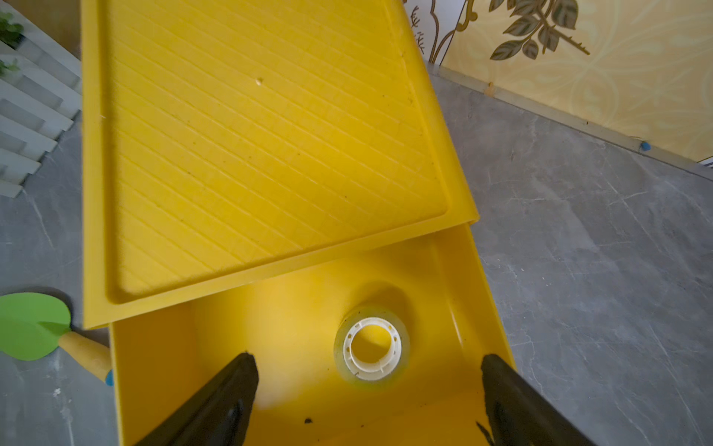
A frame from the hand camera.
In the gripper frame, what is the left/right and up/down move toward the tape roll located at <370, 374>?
3 millimetres right, then 57 millimetres down
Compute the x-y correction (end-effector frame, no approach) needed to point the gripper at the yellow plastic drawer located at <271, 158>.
47 millimetres left, then 60 millimetres up
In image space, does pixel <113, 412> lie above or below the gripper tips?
Below
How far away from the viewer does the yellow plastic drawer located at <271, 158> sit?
123 millimetres
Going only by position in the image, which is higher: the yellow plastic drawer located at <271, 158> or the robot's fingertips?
The yellow plastic drawer located at <271, 158>
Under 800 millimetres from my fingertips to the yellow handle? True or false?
True
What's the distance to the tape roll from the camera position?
154 millimetres
